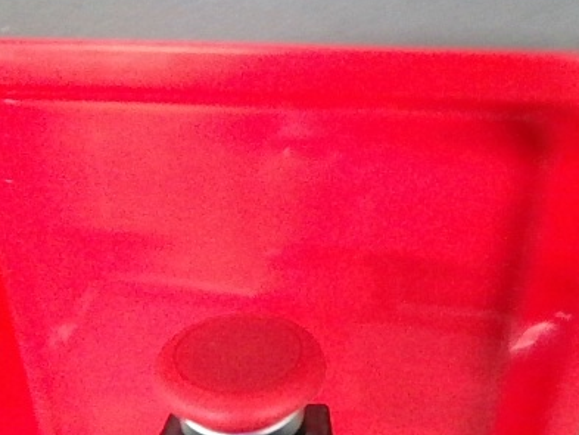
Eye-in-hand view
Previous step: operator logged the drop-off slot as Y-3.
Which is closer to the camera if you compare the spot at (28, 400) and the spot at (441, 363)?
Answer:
spot at (441, 363)
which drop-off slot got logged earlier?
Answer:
Y-3
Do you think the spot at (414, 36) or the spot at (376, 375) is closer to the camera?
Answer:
spot at (414, 36)
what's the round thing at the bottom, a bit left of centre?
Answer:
red mushroom-shaped button or knob
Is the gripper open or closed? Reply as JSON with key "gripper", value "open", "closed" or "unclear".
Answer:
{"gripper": "unclear"}
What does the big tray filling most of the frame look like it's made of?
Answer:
shiny plastic
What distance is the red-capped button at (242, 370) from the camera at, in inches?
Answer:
5.1
